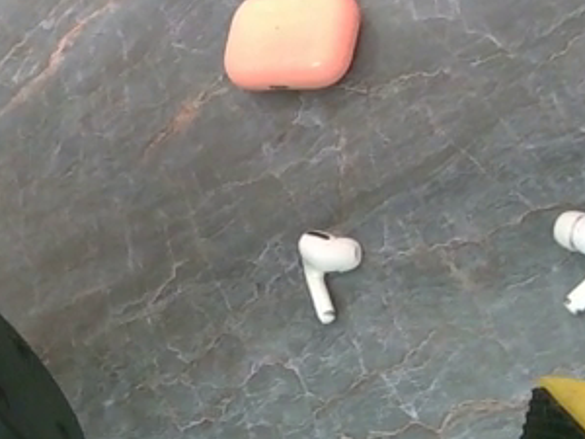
Input: what is distance of pixel (242, 383) to the camera
(in inches) Roughly is fine.
Output: 12 in
Input: Give me the range from the camera to pixel (426, 112). (in inches) Roughly is fine.
Output: 12 in
Input: Compute the depth of pixel (244, 98) in camera coordinates. (in inches) Roughly is fine.
Output: 13 in
Input: How far does pixel (439, 225) lie from the point of view of this shot in inches? Roughly is fine.
Output: 11 in
Input: Can you measure pixel (465, 49) to pixel (426, 112) in inches? Roughly is fine.
Output: 1 in
Input: Tell me if pixel (465, 49) is nearer to the camera than 20 in.
Output: Yes
